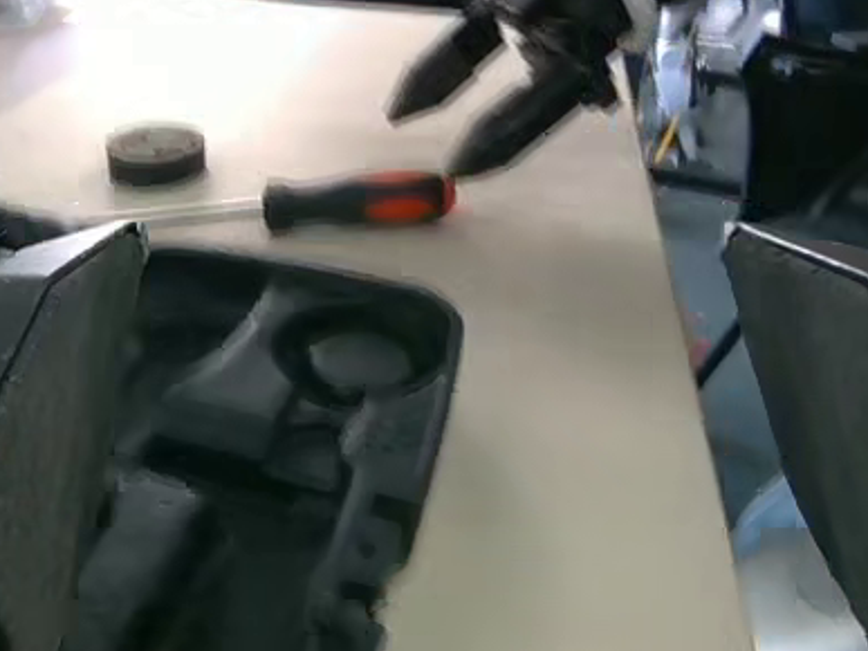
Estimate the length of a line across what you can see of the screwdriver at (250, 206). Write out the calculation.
True size ≈ 16.3 cm
Edges: (113, 213), (453, 196)
Apparent size = √((453 - 113)² + (213 - 196)²) = 340 px
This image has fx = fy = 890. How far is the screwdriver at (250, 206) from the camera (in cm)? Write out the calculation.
Distance = focal length × true size / apparent size = 890 × 16.3 / 340 = 42.7 cm
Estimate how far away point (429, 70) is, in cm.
46.7
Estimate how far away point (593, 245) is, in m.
0.402
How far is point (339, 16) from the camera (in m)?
0.835
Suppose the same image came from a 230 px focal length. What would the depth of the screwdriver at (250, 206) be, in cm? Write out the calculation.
Distance = focal length × true size / apparent size = 230 × 16.3 / 340 = 11.0 cm
